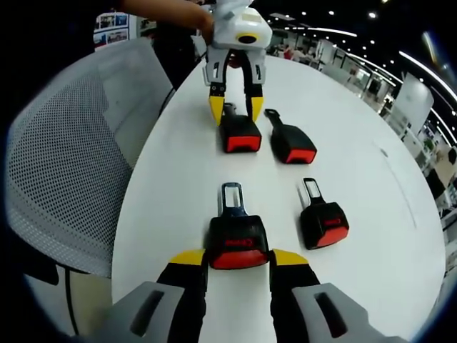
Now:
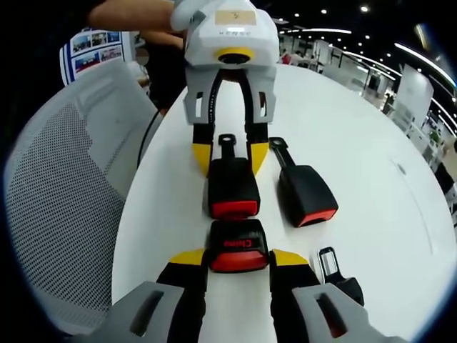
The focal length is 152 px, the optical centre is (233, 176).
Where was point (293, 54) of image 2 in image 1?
[295, 50]
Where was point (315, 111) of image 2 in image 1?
[306, 97]
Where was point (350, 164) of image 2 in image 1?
[333, 136]
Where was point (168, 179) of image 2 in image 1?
[184, 129]
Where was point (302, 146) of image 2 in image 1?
[291, 118]
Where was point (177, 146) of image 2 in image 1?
[189, 109]
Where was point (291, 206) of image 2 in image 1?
[281, 148]
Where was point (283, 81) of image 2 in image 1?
[282, 72]
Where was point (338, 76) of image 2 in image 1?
[338, 76]
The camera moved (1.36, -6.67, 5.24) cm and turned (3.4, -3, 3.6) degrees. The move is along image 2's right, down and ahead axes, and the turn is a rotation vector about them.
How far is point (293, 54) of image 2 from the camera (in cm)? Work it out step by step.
Same point in image 1: (295, 50)
Lens distortion: too large to triangulate
Depth by eye: about 338.5 cm
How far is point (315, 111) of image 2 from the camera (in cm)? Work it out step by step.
Same point in image 1: (306, 97)
Lens distortion: too large to triangulate
Depth by eye: about 36.0 cm
